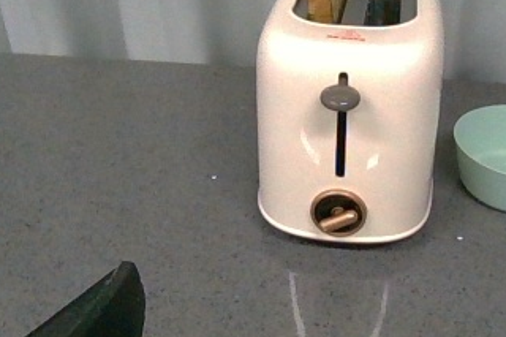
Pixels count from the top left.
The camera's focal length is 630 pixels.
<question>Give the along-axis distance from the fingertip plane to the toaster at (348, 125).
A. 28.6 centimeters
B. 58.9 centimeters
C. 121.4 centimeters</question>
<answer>A</answer>
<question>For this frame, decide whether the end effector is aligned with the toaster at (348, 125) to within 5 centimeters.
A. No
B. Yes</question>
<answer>A</answer>
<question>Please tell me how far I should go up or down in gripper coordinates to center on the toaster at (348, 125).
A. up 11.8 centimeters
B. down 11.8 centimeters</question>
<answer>B</answer>
